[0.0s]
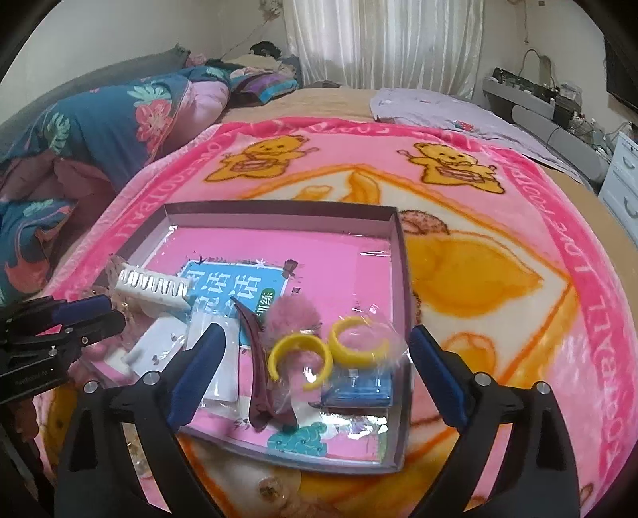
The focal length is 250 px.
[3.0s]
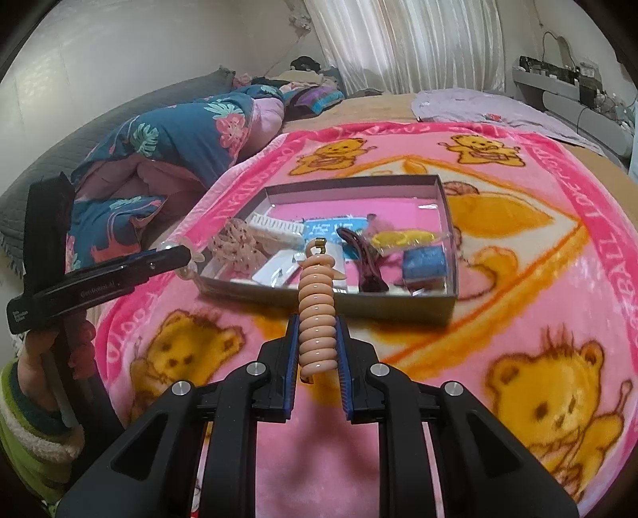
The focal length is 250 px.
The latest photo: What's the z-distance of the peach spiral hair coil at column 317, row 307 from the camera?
11.4cm
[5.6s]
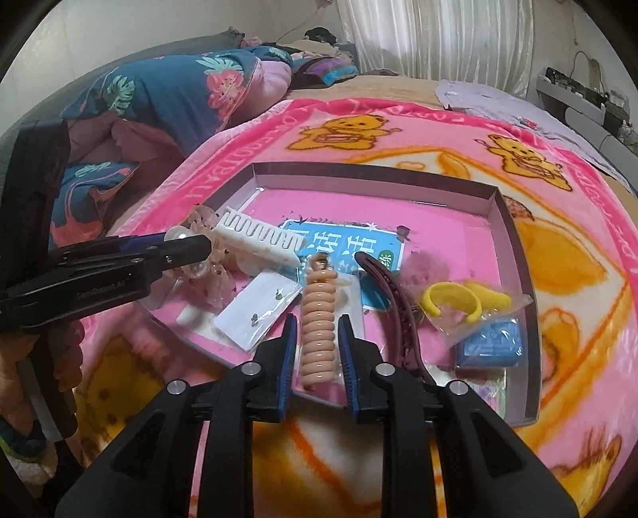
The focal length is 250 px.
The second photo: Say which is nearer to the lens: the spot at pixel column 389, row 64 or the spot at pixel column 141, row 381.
The spot at pixel column 141, row 381
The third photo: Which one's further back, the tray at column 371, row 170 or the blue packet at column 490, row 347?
The tray
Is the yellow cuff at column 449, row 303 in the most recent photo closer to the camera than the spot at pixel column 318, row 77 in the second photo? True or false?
True
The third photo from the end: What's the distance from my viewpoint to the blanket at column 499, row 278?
20.3cm
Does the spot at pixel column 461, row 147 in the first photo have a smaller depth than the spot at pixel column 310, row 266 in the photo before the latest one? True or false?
False
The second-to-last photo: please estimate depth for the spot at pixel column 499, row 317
17.4cm
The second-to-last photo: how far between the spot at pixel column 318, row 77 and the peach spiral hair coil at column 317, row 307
250.4cm
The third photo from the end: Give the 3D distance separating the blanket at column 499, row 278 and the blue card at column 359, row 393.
19.2cm
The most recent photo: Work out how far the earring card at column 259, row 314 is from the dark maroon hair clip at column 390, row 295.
9.0cm
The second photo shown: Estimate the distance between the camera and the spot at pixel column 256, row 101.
94.1cm
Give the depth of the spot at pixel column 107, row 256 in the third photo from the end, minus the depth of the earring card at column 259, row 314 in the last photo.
12.1cm
